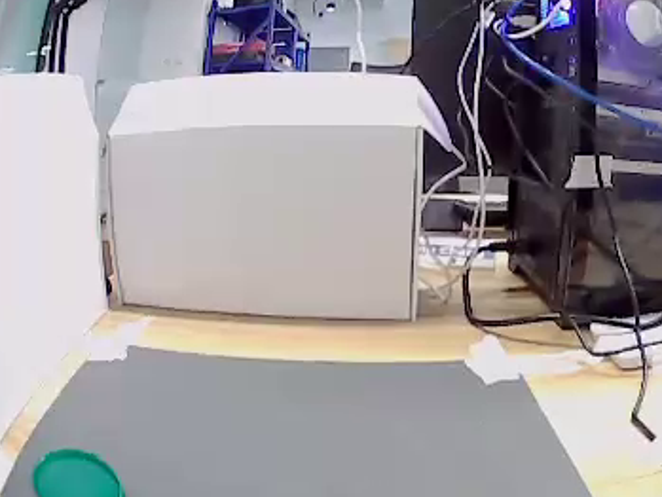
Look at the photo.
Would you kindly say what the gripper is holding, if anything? Nothing visible; no gripper in view
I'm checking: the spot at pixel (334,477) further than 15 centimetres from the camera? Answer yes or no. Yes.
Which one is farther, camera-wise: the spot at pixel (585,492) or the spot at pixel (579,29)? spot at pixel (579,29)
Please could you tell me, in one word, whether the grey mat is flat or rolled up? Flat
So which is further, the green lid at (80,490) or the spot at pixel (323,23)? spot at pixel (323,23)
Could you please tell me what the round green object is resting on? The grey mat
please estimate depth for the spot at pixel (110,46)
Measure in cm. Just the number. 409.1
